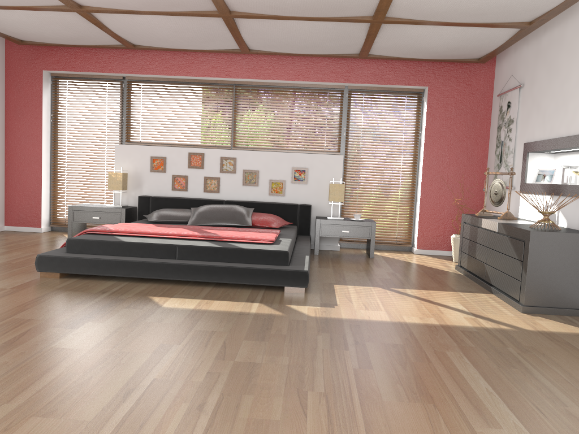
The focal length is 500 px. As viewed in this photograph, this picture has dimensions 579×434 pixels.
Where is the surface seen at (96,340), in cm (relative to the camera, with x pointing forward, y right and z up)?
(265, -102, -65)

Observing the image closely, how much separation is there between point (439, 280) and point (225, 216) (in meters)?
2.35

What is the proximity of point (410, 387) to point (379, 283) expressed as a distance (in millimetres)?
2248

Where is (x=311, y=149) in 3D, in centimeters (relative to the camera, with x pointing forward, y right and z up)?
(654, 29, 88)

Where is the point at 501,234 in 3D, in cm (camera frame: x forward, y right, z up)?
(426, 180, -15)

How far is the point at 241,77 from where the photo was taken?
6.32 m

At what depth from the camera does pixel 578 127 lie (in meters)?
4.13

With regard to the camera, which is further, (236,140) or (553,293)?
(236,140)

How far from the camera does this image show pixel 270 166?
248 inches

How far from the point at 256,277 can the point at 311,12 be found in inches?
92.6

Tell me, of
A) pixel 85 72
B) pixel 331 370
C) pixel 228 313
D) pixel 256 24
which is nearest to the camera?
pixel 331 370

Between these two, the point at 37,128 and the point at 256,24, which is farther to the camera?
the point at 37,128

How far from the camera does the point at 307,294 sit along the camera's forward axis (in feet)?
12.9

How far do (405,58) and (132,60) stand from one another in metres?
3.40

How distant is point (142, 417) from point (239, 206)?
156 inches

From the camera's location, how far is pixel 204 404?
199cm

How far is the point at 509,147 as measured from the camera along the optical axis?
18.2ft

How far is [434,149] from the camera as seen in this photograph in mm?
6282

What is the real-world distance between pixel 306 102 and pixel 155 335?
4455 millimetres

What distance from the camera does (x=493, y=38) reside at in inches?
194

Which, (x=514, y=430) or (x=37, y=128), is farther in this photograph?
(x=37, y=128)

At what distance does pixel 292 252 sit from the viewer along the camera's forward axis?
468cm

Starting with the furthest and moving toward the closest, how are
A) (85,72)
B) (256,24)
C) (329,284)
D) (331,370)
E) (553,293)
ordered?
(85,72)
(256,24)
(329,284)
(553,293)
(331,370)
